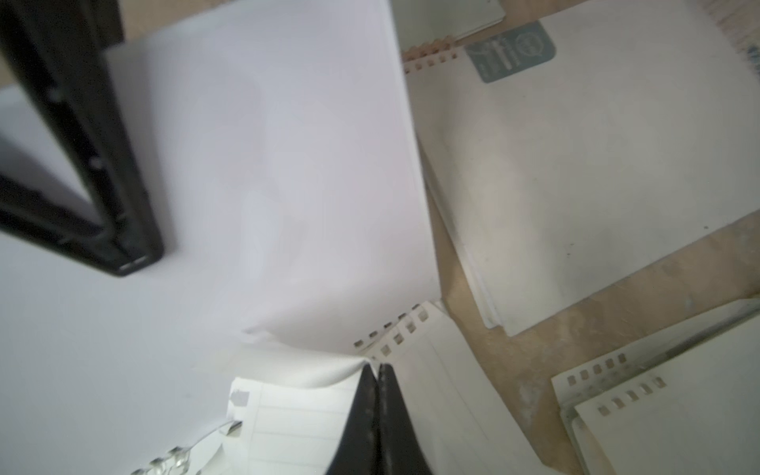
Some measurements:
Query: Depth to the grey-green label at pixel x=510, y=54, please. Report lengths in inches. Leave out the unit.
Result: 8
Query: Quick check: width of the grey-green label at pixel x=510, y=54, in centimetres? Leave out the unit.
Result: 3
